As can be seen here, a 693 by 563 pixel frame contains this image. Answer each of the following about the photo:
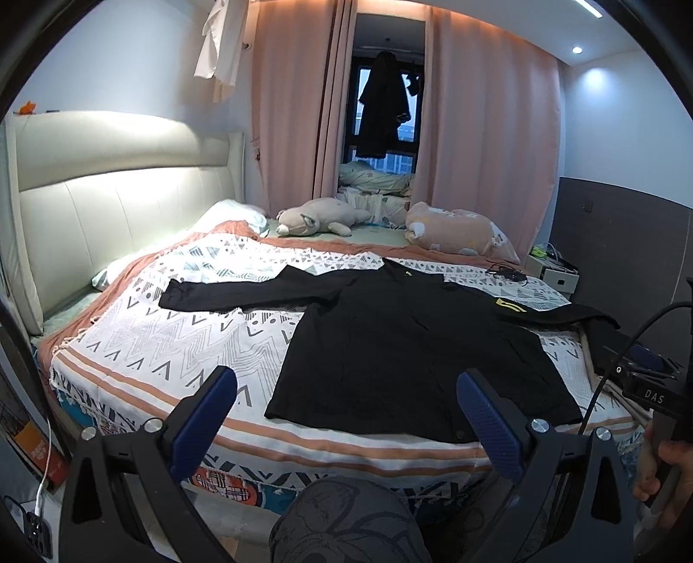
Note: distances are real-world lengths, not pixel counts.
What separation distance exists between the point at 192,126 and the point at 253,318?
1318 millimetres

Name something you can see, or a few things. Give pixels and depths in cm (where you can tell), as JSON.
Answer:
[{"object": "patterned bedspread", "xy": [173, 341], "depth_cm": 48.6}, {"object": "headboard", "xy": [108, 195]}, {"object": "large black long-sleeved shirt", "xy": [411, 341], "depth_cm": 56.7}]

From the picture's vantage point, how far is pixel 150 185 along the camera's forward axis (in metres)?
0.867

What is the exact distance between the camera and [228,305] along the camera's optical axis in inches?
25.61

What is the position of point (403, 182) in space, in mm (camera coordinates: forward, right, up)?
(2054, 486, 917)

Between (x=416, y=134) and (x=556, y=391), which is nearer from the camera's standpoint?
(x=556, y=391)

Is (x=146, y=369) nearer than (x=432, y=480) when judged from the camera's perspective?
No

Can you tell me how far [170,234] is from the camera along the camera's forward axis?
105.2 centimetres

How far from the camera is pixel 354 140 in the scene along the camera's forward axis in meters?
2.294

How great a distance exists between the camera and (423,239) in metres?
1.355

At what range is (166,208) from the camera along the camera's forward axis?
1008mm

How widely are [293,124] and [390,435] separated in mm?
1968

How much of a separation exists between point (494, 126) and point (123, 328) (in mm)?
2389

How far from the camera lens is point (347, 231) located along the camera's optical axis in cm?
152.6

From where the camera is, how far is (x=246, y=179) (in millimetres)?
1828

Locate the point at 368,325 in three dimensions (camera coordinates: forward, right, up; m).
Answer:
(0.620, 0.056, -0.076)

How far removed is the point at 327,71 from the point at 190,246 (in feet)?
5.315

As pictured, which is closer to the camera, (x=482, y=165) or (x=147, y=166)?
(x=147, y=166)
